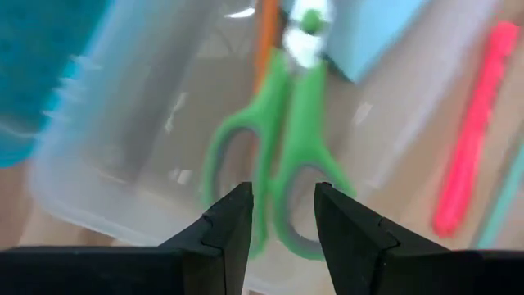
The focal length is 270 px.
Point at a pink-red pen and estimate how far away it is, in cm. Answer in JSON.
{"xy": [459, 180], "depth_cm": 17.1}
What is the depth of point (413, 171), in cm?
16.8
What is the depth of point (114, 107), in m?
0.131
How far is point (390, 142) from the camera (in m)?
0.161
